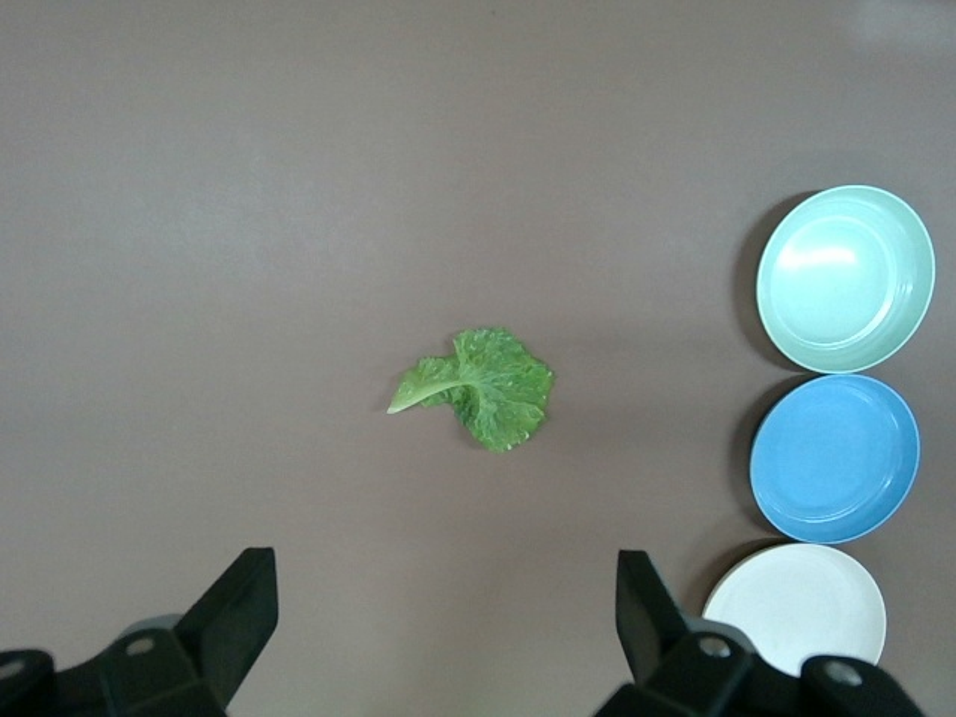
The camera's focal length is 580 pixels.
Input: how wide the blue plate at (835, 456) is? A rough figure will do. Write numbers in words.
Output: Twenty centimetres
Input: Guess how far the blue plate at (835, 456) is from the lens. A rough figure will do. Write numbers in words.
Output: Sixty-six centimetres
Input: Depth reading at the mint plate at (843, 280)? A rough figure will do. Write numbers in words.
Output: Sixty-three centimetres
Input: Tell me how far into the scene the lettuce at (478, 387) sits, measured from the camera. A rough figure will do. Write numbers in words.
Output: Sixty centimetres
